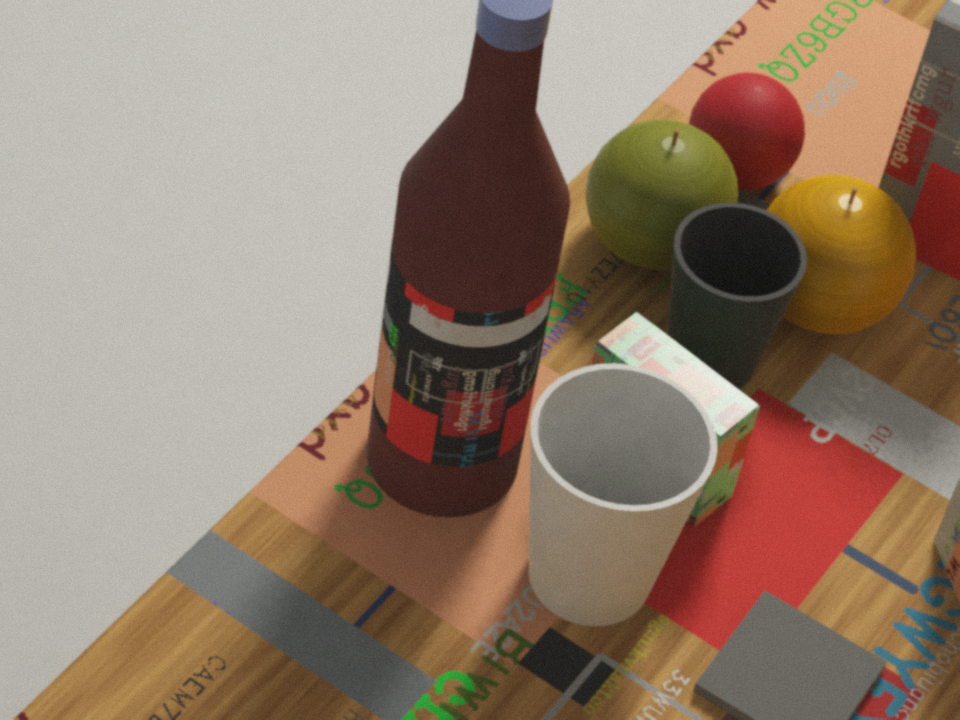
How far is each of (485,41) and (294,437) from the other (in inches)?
40.74

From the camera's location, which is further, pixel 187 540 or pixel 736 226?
pixel 187 540

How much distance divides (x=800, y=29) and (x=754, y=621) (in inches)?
17.23

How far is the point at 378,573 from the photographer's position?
1.172m

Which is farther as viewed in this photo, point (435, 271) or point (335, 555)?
point (335, 555)

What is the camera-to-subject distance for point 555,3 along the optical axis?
2391mm

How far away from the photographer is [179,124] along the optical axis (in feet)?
7.304

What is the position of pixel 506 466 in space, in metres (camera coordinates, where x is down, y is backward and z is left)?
(0.051, -1.188, -0.013)

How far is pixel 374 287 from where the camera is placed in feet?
6.968

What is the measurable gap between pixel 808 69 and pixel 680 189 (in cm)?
21.1

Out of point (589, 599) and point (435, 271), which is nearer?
point (435, 271)

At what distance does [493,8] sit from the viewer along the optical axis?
988 millimetres

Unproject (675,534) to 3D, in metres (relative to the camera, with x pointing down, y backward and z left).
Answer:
(0.079, -1.120, -0.089)

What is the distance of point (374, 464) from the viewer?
120.1cm

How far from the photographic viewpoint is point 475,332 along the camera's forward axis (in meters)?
1.095

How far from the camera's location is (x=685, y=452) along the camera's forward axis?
1.135 m

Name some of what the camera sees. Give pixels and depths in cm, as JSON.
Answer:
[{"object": "tile", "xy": [788, 668], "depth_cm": 115.4}, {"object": "cup", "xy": [734, 266], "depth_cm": 126.5}]

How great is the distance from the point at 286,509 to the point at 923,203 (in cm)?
38.7
